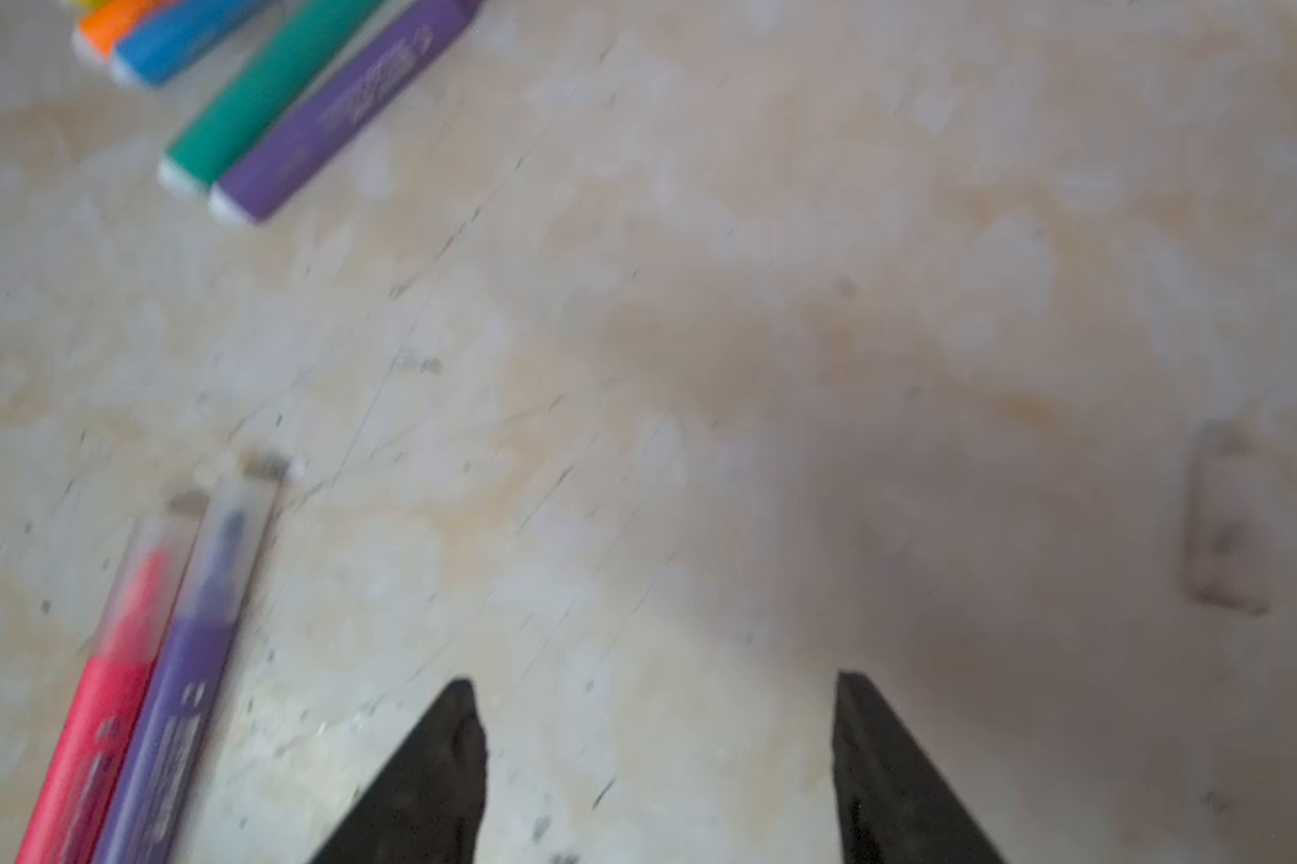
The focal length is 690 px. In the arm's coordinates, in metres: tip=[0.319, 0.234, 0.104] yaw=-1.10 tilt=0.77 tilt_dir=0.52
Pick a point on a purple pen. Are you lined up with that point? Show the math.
Purple pen: pixel (401, 50)
Spot straight below the gripper: (678, 650)
Offset right in the picture ≈ -0.090 m
Offset up in the picture ≈ 0.169 m
Picture right, in the arm's axes = (cos(yaw), sin(yaw)) = (cos(-1.10), sin(-1.10)) = (0.454, -0.891)
Picture up, in the arm's axes = (-sin(yaw), cos(yaw)) = (0.891, 0.454)
Move = offset right × picture right + offset up × picture up = -0.090 × (0.454, -0.891) + 0.169 × (0.891, 0.454) = (0.110, 0.157) m
Goal = tip + move = (0.319, 0.234) + (0.110, 0.157) = (0.429, 0.391) m
Length of the move = √(0.110² + 0.157²) = 0.192 m
Lined up (within 0.02 m)? 0.192 ≥ 0.02, so no
